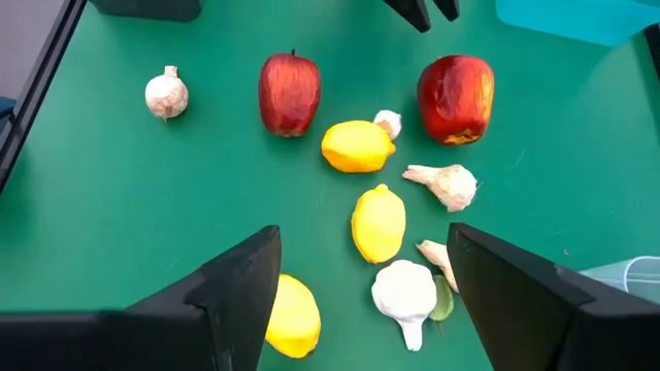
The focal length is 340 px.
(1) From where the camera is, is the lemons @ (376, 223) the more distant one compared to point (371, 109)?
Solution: No
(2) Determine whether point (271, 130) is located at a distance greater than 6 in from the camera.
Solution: Yes
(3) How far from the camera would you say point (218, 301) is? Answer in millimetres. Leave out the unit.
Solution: 66
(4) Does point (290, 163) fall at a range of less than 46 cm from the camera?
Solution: Yes
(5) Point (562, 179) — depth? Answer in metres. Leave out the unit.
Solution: 0.381
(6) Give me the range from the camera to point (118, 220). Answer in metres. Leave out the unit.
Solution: 0.318
